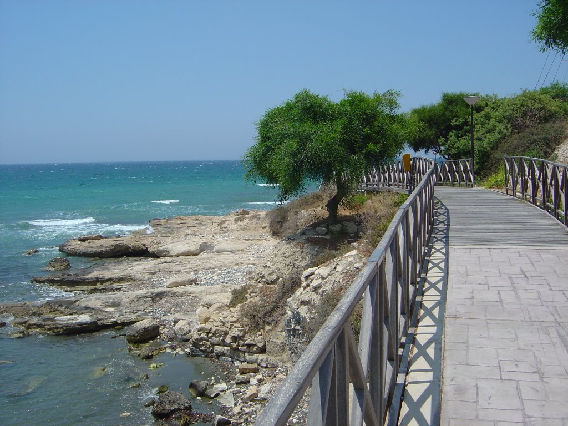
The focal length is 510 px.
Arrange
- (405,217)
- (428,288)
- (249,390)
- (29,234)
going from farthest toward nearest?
(29,234) → (249,390) → (428,288) → (405,217)

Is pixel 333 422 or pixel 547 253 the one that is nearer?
pixel 333 422

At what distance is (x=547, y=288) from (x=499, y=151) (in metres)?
18.6

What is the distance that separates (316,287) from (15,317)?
1040cm

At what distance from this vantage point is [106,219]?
42.2 m

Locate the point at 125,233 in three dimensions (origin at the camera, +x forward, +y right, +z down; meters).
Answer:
(33.16, -10.26, 1.31)

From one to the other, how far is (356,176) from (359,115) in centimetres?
212

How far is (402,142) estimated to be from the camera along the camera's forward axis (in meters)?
18.5

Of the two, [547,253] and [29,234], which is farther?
[29,234]

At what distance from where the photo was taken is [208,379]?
11.3 meters

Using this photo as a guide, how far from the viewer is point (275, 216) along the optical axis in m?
25.5

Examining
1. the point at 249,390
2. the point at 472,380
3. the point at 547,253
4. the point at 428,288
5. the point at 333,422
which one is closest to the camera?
the point at 333,422

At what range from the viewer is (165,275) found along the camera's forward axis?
20.0 metres

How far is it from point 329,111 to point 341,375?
15.9 m

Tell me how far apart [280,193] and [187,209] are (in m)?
30.2

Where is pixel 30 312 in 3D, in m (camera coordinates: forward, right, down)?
(16.31, -8.09, 3.18)

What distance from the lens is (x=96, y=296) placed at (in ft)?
56.1

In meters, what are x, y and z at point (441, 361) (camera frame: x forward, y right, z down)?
(4.39, 1.35, 1.27)

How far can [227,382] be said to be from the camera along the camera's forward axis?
1109 cm

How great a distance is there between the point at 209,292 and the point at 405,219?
12431 millimetres

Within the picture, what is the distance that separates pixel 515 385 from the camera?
3928mm

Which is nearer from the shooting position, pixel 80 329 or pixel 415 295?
pixel 415 295

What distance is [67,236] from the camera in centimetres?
3303
